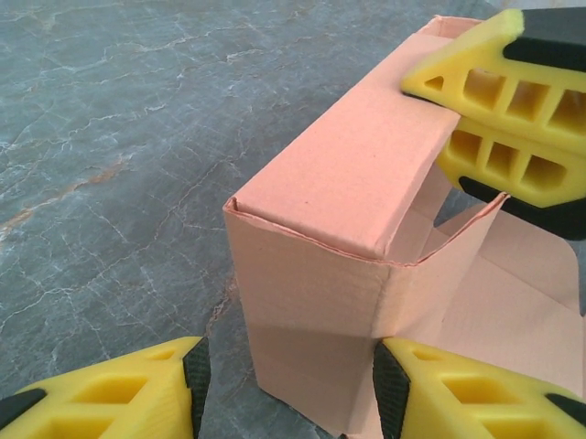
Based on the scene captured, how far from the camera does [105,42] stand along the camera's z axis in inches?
10.84

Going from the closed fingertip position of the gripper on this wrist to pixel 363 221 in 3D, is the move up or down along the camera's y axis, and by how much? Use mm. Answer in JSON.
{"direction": "up", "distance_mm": 34}

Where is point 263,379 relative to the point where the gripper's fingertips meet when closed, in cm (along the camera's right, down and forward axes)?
(-1.1, 2.9, 4.9)

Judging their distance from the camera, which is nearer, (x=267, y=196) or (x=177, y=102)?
(x=267, y=196)

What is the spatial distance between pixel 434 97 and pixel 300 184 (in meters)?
0.059

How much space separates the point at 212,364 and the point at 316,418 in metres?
0.049

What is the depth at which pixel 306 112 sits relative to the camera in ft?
0.915

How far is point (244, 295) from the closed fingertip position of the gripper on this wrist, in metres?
0.022

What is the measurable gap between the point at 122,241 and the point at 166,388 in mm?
132

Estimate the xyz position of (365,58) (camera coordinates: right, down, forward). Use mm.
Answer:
(76, -160, 354)

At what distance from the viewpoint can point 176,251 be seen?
7.25 inches

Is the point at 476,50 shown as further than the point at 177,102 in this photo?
No

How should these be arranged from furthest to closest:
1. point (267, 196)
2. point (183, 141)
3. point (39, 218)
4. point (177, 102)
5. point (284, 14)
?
point (284, 14), point (177, 102), point (183, 141), point (39, 218), point (267, 196)

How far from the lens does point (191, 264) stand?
0.595 feet

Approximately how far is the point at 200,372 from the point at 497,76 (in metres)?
0.123

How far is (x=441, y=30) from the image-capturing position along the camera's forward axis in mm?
191

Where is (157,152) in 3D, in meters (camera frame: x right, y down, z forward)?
(-0.081, -0.042, 0.220)

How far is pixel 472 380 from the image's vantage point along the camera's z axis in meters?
0.071

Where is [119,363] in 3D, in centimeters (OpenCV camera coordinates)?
(-3.5, 3.0, 7.4)

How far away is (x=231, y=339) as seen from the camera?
16.4 centimetres

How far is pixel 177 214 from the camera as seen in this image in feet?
0.647

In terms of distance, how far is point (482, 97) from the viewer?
0.353ft

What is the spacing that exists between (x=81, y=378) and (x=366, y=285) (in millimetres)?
59

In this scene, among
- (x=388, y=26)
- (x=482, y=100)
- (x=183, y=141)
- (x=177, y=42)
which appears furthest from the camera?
(x=388, y=26)

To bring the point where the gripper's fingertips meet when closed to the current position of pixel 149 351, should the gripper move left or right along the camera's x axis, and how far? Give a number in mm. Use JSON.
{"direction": "left", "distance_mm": 32}

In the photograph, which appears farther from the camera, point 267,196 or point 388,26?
point 388,26

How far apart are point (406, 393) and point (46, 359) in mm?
142
